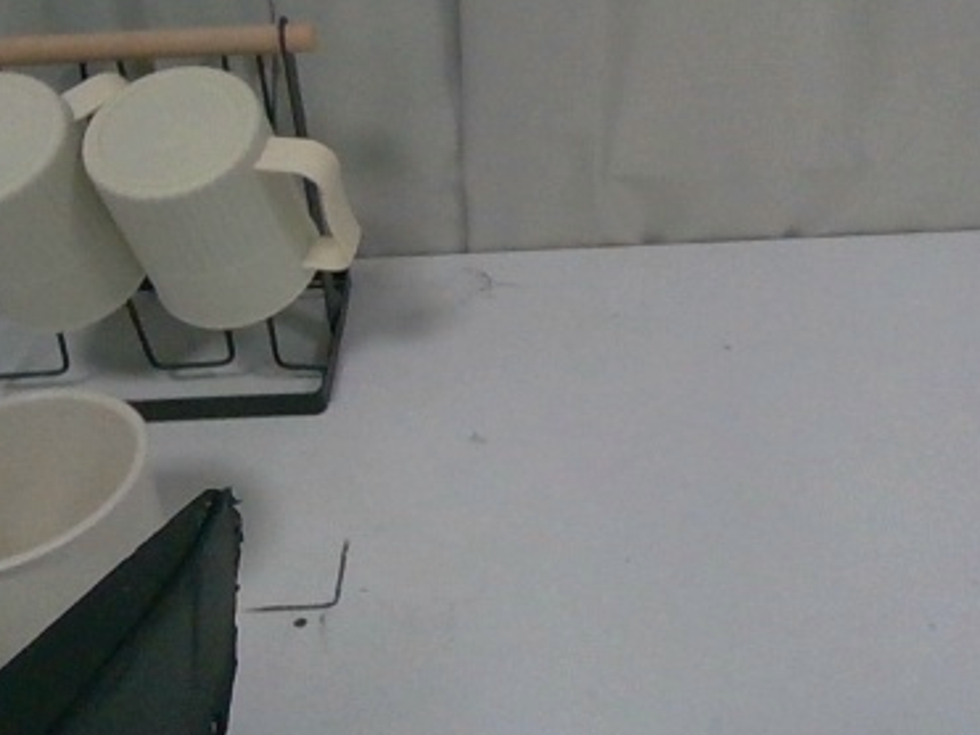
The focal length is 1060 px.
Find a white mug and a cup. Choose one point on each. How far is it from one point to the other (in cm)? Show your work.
White mug: at (25, 495), depth ≈ 40.4 cm
Cup: at (188, 167), depth ≈ 41.9 cm
Gap across the image ≈ 14.1 cm
Depth gap = 41.9 - 40.4 = 1.5 cm
Distance = √(gap across the image² + depth gap²) = √(14.1² + 1.5²) = 14.2 cm
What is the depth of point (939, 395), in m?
0.53
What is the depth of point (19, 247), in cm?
43.4
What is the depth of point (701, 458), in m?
0.49
